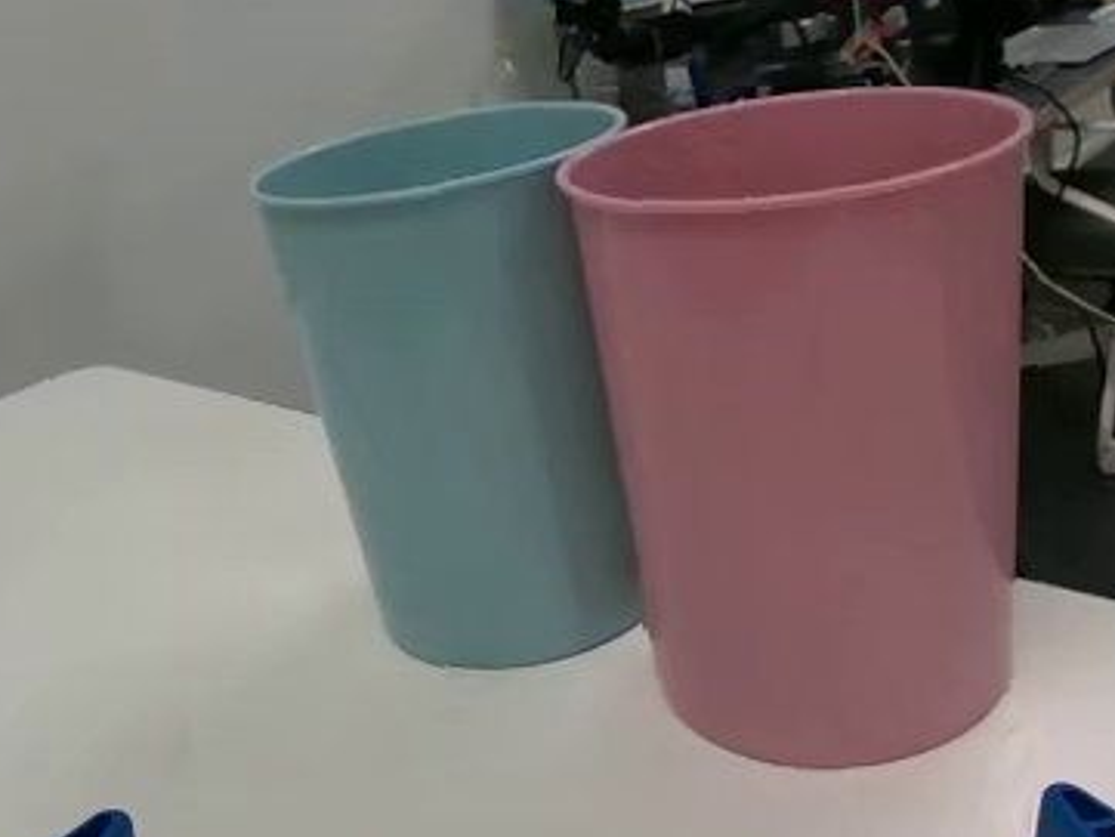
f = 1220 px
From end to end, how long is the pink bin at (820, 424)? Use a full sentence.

At its longest, the pink bin at (820, 424) measures roughly 26.7 cm.

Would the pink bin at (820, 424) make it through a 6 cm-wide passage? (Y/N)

N

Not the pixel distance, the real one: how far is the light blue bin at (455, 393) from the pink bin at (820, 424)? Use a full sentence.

Taking depth into account, the light blue bin at (455, 393) and the pink bin at (820, 424) are 16.0 cm apart.

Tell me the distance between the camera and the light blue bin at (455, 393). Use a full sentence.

The light blue bin at (455, 393) has a depth from the camera of 48.7 cm.

